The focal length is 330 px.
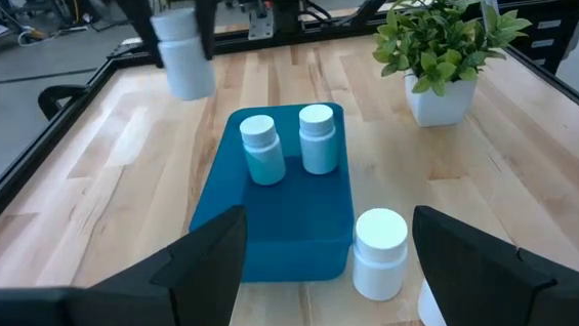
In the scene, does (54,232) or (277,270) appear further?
(54,232)

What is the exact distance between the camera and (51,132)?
512mm

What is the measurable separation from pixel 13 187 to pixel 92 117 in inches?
6.33

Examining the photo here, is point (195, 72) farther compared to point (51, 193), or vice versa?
point (51, 193)

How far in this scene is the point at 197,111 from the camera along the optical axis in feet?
1.716

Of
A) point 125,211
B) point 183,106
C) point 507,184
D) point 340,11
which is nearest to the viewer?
point 507,184

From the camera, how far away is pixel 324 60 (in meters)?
0.607

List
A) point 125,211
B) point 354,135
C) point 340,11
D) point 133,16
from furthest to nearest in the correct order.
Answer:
point 340,11 > point 354,135 > point 125,211 > point 133,16

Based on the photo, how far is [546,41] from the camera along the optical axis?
28.03 inches

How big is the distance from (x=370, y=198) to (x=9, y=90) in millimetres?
3604

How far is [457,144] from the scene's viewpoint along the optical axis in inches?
15.41

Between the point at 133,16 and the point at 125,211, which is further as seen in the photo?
the point at 125,211

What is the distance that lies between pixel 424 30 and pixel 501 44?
78mm

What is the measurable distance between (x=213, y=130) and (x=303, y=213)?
21.1 cm

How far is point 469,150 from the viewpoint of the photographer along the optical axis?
0.379 metres

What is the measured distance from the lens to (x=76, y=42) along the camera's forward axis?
350.7cm

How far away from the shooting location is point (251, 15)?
668mm

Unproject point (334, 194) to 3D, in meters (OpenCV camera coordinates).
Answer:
(0.047, 0.033, 0.345)

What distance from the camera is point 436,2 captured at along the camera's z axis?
357mm

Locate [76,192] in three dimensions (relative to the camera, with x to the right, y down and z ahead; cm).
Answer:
(-26.0, 3.6, 41.2)

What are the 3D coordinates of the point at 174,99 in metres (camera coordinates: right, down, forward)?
(-0.191, -0.105, 0.563)

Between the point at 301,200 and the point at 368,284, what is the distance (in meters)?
0.121

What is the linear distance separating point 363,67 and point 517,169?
306 millimetres
